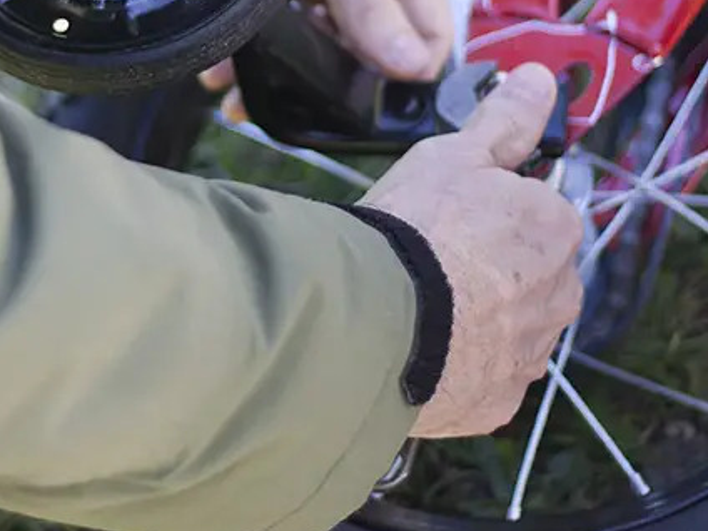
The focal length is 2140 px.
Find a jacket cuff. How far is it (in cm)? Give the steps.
Position in the image: (424, 301)
Opposite edges: (394, 216), (436, 389)
Size in pixels = sqrt((436 - 394)^2 + (389 - 216)^2) = 178 px
Physical size: about 5.7 cm
Depth = focal length * physical size / size in pixels = 2140 * 5.7 / 178 = 68.5 cm
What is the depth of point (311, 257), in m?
0.654
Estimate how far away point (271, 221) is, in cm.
66.2
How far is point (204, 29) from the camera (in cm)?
71.6
